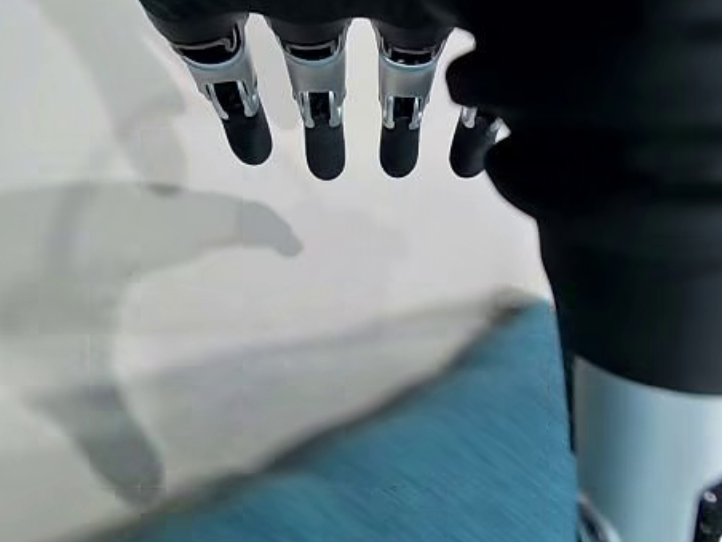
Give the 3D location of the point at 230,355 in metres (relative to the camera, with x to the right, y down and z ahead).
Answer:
(-0.054, 0.035, 0.204)

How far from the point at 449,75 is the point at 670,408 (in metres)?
0.051

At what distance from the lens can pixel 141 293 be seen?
20.0 cm

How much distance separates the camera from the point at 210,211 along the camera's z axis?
0.214 metres

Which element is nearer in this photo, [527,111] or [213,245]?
[527,111]

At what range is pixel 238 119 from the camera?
154 mm

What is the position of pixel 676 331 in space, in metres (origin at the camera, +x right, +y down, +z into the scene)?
(0.036, 0.007, 0.057)

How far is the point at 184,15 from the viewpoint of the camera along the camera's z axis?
0.322 ft

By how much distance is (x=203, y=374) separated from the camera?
19.9cm

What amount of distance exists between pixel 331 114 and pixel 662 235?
4.92 inches

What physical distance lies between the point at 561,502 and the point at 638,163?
0.159 m

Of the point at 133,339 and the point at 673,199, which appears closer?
the point at 673,199

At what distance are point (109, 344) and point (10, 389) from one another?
0.036 m

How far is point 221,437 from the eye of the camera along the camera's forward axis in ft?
0.637

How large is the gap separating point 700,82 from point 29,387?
0.698 feet

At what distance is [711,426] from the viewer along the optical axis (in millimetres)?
60

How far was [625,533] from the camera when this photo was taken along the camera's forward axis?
0.071m

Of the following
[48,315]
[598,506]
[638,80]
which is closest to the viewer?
[638,80]

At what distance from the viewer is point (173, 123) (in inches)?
8.50

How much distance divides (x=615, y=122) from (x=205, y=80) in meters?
0.117

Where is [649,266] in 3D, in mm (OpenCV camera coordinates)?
(31, 0, 55)

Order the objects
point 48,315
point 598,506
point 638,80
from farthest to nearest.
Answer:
point 48,315 → point 598,506 → point 638,80

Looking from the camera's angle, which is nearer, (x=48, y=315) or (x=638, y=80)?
(x=638, y=80)
